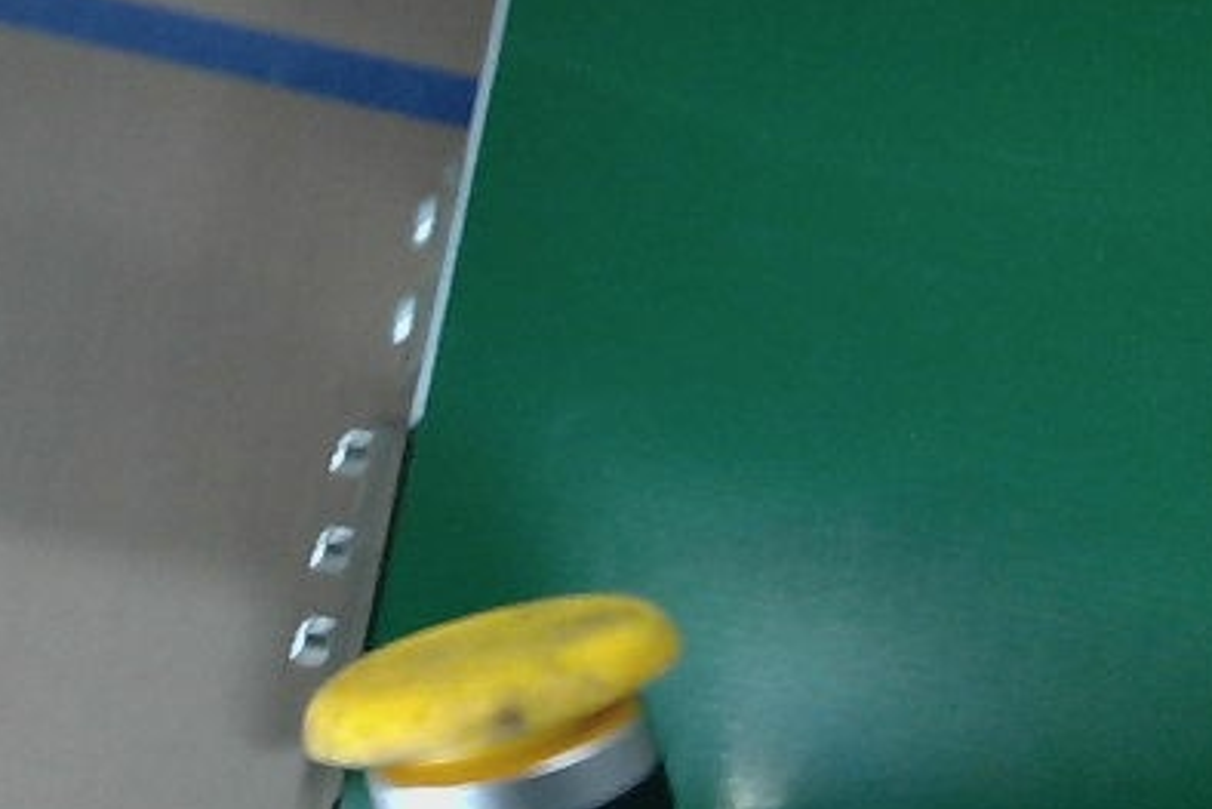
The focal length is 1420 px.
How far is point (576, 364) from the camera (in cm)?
20.3
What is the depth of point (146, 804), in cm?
27.7
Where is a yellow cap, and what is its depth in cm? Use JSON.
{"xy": [490, 687], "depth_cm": 13.9}
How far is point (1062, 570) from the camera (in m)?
0.21
